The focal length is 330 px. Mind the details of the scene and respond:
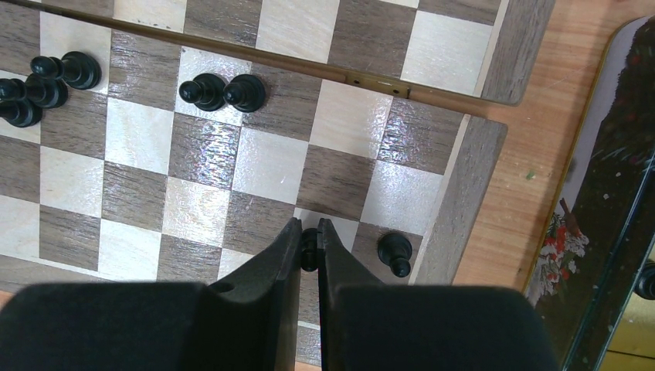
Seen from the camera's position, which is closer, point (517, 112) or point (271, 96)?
point (271, 96)

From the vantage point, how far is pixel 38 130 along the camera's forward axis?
15.2 centimetres

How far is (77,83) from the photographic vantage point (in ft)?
0.45

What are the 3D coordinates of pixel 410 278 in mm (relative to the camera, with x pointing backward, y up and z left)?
(-160, -46, -42)

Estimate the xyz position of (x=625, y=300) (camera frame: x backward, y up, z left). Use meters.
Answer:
(-0.124, -0.044, -0.114)

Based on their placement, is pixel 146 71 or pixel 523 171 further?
pixel 523 171

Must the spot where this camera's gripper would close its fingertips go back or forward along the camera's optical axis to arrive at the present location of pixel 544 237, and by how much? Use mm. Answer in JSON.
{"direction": "forward", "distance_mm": 26}

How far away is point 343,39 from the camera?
0.14 meters

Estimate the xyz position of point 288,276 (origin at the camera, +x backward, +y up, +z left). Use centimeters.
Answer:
(-9.4, -2.6, 1.0)

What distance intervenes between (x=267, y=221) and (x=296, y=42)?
80 millimetres

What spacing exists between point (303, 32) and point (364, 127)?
4.6 centimetres

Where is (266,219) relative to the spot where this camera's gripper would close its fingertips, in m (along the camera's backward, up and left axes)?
(-0.008, 0.002, 0.022)

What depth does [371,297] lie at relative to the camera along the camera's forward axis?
33 mm

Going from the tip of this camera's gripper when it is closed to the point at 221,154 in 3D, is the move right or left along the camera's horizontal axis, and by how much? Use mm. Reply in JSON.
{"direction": "left", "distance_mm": 41}

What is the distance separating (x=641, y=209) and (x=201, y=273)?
18.9 cm

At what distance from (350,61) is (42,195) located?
0.16 metres

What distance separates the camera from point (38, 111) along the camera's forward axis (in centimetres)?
14.8

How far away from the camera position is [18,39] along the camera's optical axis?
0.14 m

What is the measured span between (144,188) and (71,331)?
0.462ft

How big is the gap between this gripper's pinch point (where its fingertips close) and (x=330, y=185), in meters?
0.02

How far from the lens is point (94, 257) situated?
16.7 cm

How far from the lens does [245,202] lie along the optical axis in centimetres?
15.5

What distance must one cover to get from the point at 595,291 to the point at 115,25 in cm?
23.3

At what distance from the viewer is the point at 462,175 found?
14.6 centimetres
